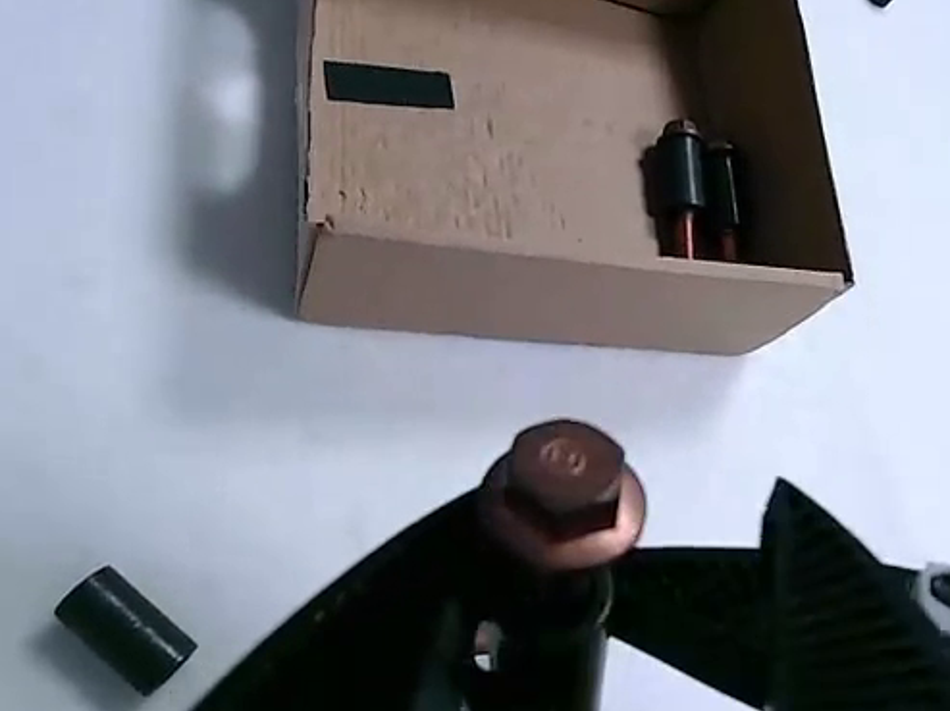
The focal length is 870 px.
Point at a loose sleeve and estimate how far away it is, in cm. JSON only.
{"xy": [124, 629], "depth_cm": 23.1}
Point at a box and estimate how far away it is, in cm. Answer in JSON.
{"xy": [515, 135], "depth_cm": 36.6}
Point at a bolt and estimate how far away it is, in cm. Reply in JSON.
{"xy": [565, 480], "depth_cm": 11.0}
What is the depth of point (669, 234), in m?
0.373
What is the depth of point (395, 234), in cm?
25.1
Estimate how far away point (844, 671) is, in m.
0.093
